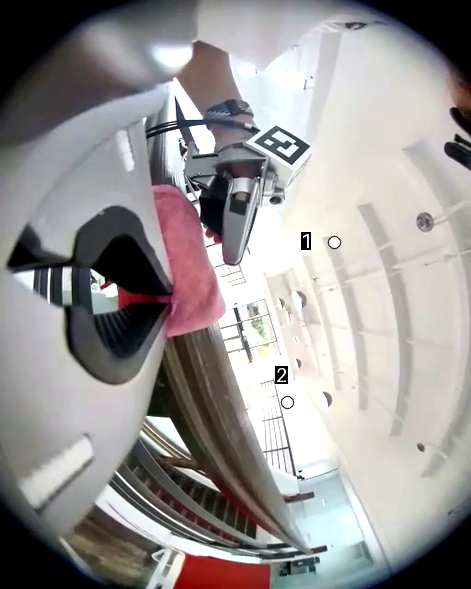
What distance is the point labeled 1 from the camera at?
2.79 m

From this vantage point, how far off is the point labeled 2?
4.27 m

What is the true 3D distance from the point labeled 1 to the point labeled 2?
5.39 m

